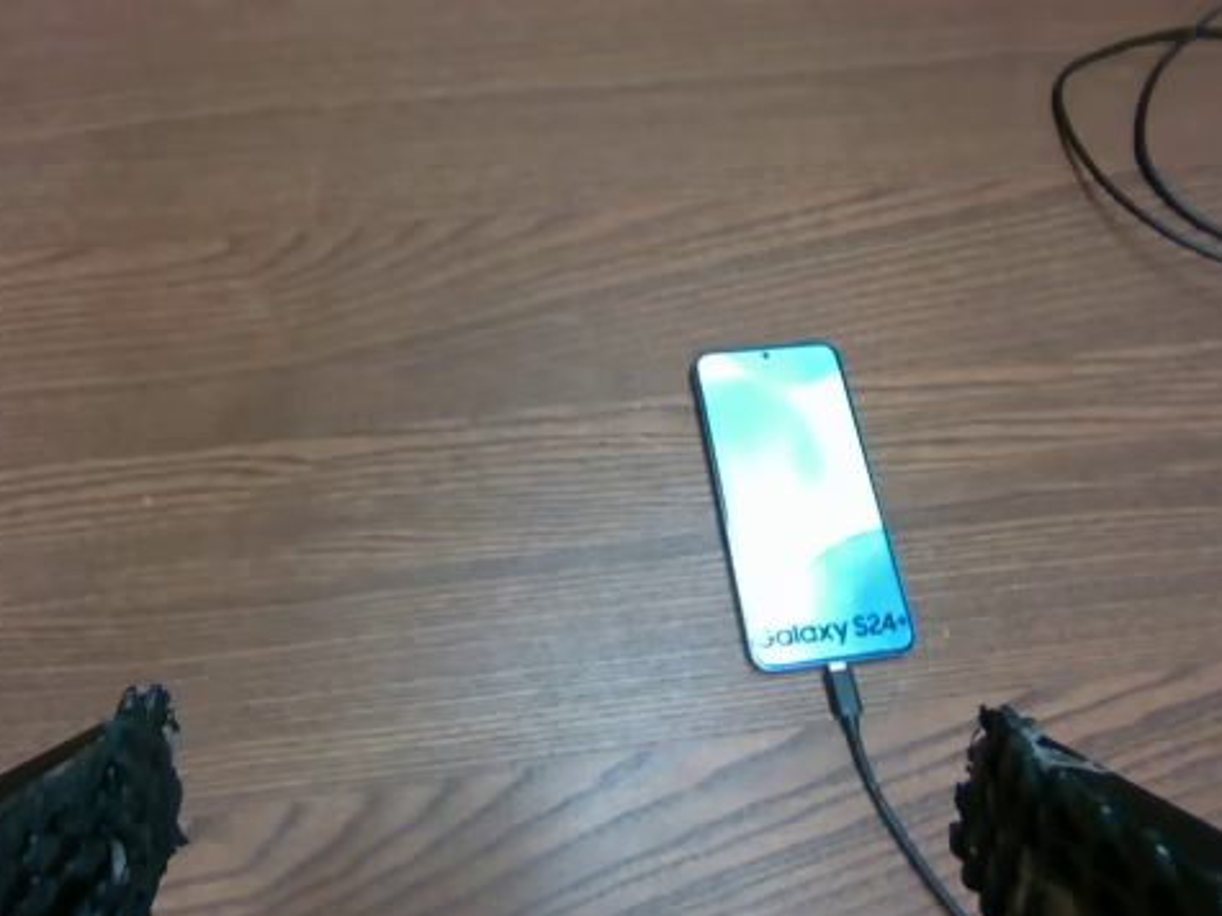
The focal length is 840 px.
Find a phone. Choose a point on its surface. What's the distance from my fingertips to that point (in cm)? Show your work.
Where the fingertips would meet: pixel (572, 760), depth ≈ 9.5 cm
Phone: pixel (803, 528), depth ≈ 38.6 cm
Ahead = object depth - fingertip depth = 38.6 - 9.5 = 29.1 cm
Right of the fingertips ≈ 10.4 cm
Down from the fingertips ≈ -0.4 cm
Distance = √(ahead² + right² + down²) = √(29.1² + 10.4² + (-0.4)²) = 30.9 cm
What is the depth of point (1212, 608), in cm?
39.0
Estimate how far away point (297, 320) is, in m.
0.421
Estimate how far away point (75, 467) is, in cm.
38.5
